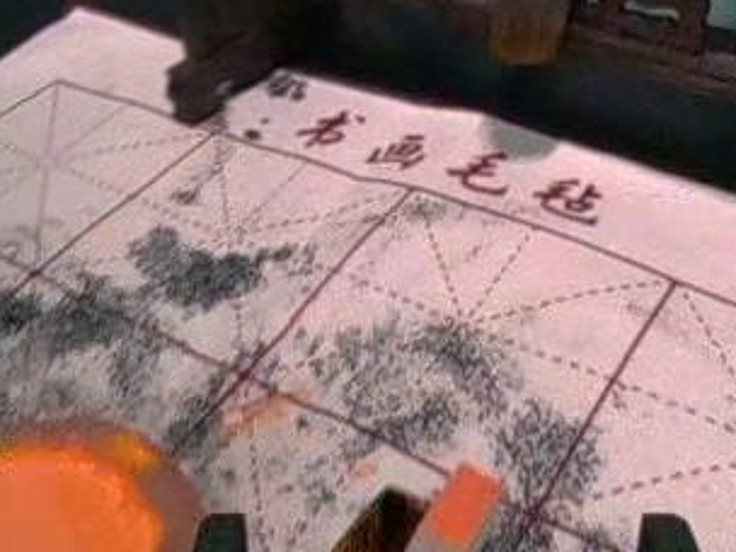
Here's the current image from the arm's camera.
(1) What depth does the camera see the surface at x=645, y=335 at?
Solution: approximately 11.3 in
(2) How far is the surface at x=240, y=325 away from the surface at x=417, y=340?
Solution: approximately 2.3 in
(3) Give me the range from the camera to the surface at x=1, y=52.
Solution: approximately 18.7 in
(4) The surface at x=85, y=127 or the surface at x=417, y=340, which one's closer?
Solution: the surface at x=417, y=340
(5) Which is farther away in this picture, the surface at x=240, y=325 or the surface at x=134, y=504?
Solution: the surface at x=240, y=325
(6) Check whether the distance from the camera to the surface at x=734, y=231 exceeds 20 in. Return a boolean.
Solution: false
